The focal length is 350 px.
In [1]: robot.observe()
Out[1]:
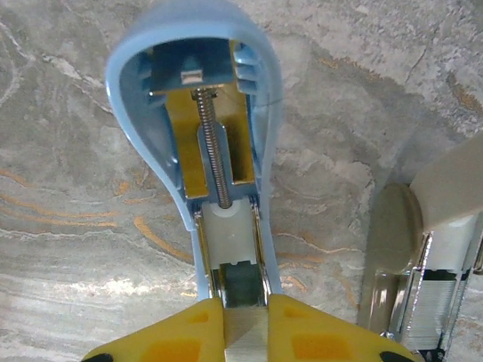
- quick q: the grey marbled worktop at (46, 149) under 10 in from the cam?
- Yes.
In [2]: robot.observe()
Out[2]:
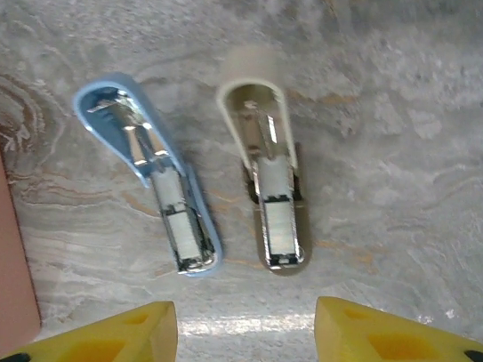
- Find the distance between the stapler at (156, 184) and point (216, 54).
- 2.9 in.
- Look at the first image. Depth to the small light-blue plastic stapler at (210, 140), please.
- 3.1 in.
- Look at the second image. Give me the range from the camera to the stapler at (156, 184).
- 6.9 in.
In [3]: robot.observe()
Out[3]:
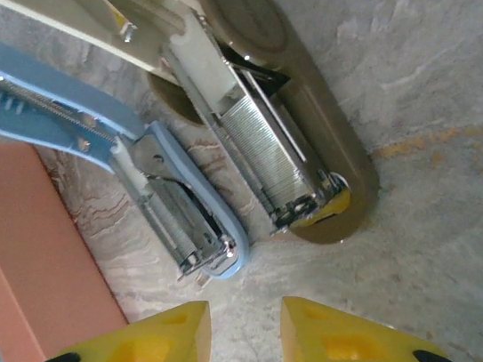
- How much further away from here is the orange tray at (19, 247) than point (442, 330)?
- 3.9 in.
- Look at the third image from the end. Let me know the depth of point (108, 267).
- 4.4 in.
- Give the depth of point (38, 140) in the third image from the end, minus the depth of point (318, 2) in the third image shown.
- 0.9 in.
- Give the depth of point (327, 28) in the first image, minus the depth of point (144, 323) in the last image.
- 0.9 in.
